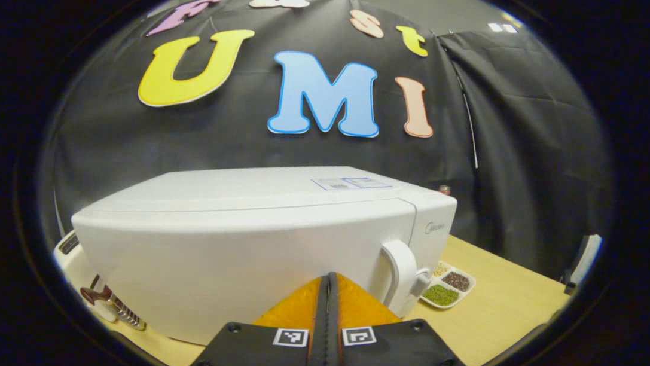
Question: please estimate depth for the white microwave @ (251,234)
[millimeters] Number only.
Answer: 111

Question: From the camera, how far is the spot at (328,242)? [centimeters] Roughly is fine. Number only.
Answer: 13

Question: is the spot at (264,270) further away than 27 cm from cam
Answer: no

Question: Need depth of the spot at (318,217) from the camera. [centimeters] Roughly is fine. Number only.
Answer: 13

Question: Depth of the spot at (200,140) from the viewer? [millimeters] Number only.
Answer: 411

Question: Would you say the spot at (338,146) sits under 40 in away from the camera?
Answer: yes

